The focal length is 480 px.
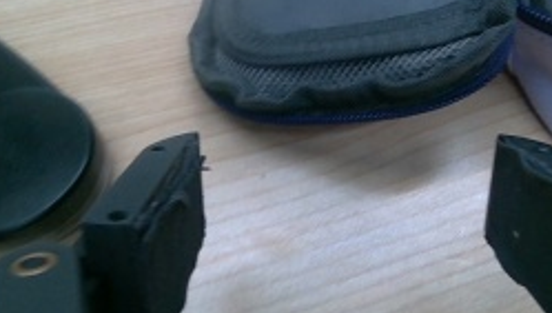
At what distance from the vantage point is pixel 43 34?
0.180m

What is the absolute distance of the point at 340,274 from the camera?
13.2 cm

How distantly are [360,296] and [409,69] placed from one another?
0.202 feet

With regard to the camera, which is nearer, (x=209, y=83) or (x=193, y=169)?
(x=193, y=169)

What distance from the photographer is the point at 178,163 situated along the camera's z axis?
0.292 ft

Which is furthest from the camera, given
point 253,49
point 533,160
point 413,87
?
point 253,49

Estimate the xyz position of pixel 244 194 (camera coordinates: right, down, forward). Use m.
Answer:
(-0.009, 0.011, 0.145)

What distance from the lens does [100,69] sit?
0.171 m

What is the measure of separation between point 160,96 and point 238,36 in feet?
0.115

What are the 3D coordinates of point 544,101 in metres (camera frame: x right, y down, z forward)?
(0.082, -0.017, 0.143)

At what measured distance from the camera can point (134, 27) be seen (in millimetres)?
180

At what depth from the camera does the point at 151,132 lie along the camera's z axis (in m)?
0.157

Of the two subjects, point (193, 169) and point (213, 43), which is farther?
point (213, 43)

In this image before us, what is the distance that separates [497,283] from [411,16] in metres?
0.077

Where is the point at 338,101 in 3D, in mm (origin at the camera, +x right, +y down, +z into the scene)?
(17, -15, 132)

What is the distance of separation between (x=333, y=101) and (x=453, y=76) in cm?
3.2

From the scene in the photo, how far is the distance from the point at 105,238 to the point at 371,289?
82 millimetres

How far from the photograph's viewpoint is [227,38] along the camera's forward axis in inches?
5.94

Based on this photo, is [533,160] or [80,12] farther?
[80,12]

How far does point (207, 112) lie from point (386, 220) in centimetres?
6.8

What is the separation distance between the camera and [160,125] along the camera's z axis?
15.9cm

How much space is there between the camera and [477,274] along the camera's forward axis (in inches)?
5.10

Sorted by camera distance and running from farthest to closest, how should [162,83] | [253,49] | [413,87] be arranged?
[162,83]
[253,49]
[413,87]
